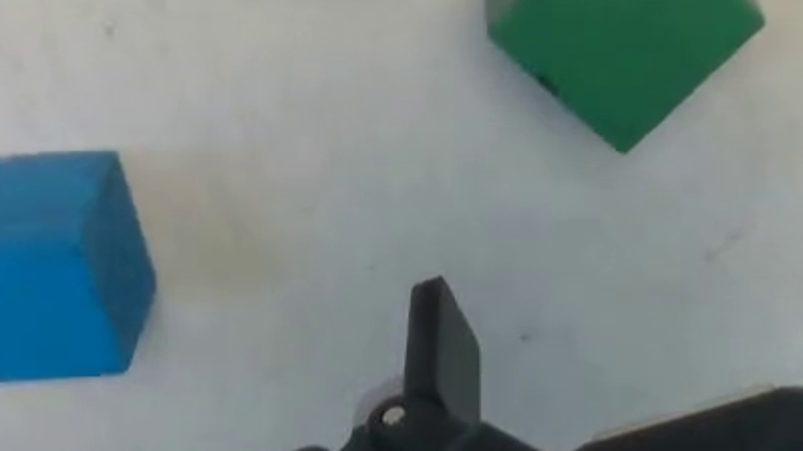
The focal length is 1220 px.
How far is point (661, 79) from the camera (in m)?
0.312
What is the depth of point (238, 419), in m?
0.444
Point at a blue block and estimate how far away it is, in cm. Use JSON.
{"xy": [31, 264], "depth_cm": 34.2}
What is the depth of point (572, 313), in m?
0.418
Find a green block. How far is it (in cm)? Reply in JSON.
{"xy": [626, 13], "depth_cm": 30.1}
